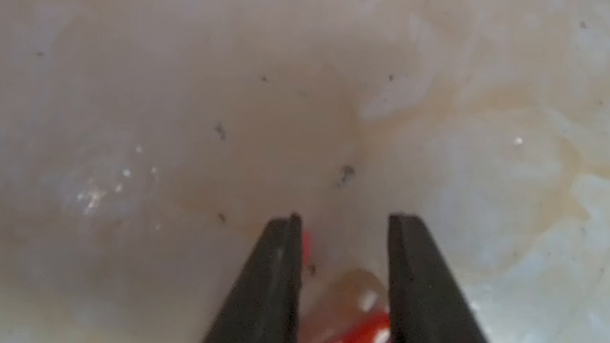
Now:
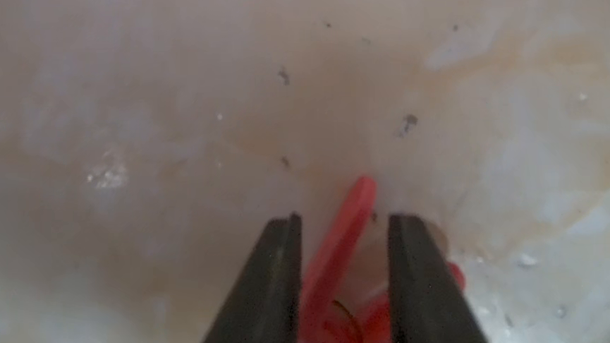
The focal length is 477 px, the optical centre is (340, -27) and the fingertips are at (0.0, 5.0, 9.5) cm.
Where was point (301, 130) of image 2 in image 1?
[238, 184]
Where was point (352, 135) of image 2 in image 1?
[289, 187]
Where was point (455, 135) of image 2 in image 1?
[392, 183]
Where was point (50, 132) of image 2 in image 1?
out of view
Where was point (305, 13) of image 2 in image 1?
[241, 67]
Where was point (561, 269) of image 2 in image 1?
[499, 313]
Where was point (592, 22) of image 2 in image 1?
[525, 68]
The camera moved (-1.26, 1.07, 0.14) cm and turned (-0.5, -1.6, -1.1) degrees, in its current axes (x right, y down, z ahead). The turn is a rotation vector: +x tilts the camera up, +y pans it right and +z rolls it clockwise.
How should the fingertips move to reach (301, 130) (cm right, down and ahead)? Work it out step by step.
In image 1: (238, 184)
Lens distortion: small
Corrected for the turn = (238, 184) rotated by (0.5, 1.6, 1.1) degrees = (248, 176)
Parallax in x = 248 - 301 = -53 px
Pixels from centre = 248 - 340 = -92 px
Depth = (focal length * move right - pixels from centre * move ahead) / parallax = (477 * (-1.26) - (-92) * 0.14) / (-53) = (-601.02 - (-12.88)) / (-53) = -588.14 / (-53) = 11.1 cm
Right of the camera ≈ -0.9 cm
Down from the camera ≈ 3.4 cm
Offset = (right, down, depth) - fingertips = (-0.9, 3.4, 11.1) - (0.0, 5.0, 9.5) = (-0.9, -1.6, 1.6) cm
If I closed now, would that point be between the fingertips? no
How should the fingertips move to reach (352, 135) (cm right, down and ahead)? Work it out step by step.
In image 1: (289, 187)
Lens distortion: small
Corrected for the turn = (289, 187) rotated by (0.5, 1.6, 1.1) degrees = (299, 181)
Parallax in x = 299 - 352 = -53 px
Pixels from centre = 299 - 340 = -41 px
Depth = (focal length * move right - pixels from centre * move ahead) / parallax = (477 * (-1.26) - (-41) * 0.14) / (-53) = (-601.02 - (-5.74)) / (-53) = -595.28 / (-53) = 11.2 cm
Right of the camera ≈ 0.3 cm
Down from the camera ≈ 3.6 cm
Offset = (right, down, depth) - fingertips = (0.3, 3.6, 11.2) - (0.0, 5.0, 9.5) = (0.3, -1.4, 1.7) cm
If I closed now, would that point be between the fingertips? no
